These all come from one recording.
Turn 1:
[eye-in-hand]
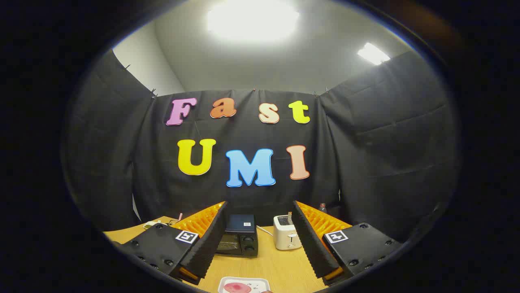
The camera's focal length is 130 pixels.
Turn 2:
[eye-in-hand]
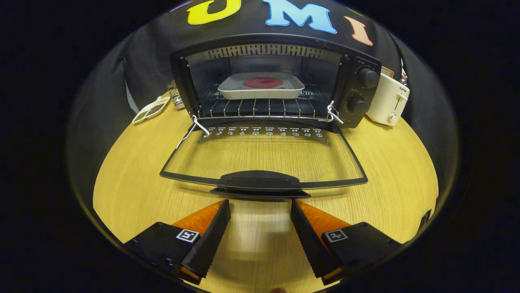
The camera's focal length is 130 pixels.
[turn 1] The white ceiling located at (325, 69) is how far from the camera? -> Maybe 150.4 cm.
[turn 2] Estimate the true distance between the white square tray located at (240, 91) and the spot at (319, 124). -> Just about 15.5 cm.
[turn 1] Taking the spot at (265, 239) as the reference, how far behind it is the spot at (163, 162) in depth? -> Depth difference is 25.1 cm.
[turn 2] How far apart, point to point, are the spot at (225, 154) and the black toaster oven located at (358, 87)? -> Estimated: 24.8 cm.
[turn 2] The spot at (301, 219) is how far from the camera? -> The depth is 9.9 cm.
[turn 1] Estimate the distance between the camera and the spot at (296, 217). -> 11.6 cm, roughly.
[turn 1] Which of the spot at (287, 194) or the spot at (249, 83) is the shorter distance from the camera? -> The spot at (287, 194) is closest.
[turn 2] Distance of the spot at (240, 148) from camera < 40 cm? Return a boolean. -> True
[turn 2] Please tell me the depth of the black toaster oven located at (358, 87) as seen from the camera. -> Roughly 14.8 cm from the viewpoint.
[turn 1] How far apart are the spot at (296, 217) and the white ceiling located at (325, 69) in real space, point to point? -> Straight line: 224.2 cm.
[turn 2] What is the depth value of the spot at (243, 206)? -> Looks like 14.0 cm.
